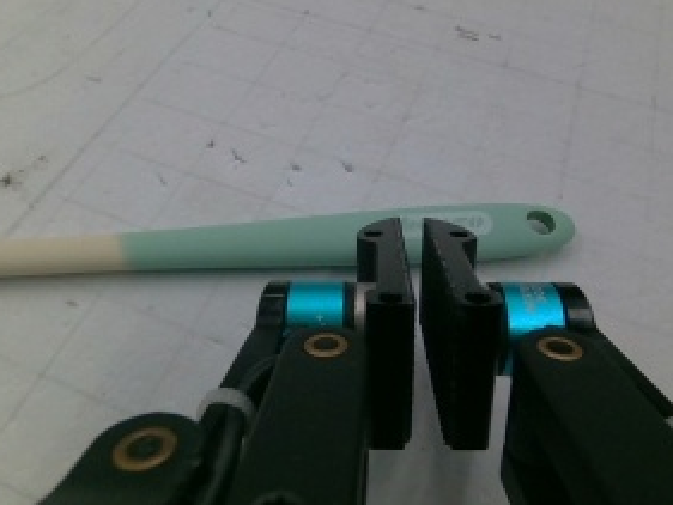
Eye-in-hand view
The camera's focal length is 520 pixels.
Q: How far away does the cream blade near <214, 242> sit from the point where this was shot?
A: 12.1 centimetres
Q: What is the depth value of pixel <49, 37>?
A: 16.6 centimetres
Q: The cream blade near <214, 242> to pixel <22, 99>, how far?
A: 8.0 centimetres
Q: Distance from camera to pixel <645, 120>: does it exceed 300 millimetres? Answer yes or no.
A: No
